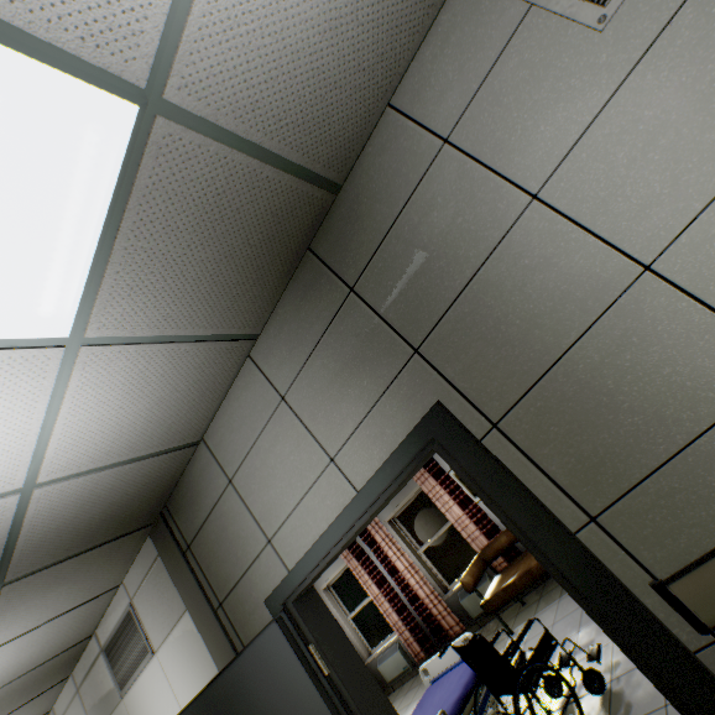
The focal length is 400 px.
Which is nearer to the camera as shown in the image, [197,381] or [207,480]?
[197,381]

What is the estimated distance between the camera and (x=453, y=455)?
1.79 m

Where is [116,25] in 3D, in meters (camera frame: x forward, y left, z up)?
(1.08, 0.65, 0.91)

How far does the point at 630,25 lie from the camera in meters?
1.33

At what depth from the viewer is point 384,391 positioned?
6.58 feet

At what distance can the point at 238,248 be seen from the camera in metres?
1.89

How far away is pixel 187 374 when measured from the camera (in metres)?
2.29

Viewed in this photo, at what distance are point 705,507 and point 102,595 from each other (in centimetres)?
448

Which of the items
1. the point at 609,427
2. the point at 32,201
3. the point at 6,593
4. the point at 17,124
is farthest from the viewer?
the point at 6,593

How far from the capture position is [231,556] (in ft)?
9.23

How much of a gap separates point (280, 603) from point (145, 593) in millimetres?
1787

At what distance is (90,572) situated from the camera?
3202mm

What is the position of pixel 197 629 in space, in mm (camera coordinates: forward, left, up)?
(3071, 1207, -2050)

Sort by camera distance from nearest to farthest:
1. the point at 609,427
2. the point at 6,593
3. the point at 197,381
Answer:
the point at 609,427 < the point at 197,381 < the point at 6,593

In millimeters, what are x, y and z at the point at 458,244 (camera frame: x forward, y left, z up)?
(1733, -449, 504)

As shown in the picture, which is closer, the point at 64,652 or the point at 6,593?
the point at 6,593

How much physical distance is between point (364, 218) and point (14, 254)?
139cm

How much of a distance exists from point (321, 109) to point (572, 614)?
5.83m

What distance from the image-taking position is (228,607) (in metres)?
2.87

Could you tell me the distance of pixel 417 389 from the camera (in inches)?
74.7

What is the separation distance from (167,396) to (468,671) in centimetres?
395

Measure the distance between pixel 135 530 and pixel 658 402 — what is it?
359 centimetres

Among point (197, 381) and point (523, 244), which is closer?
point (523, 244)
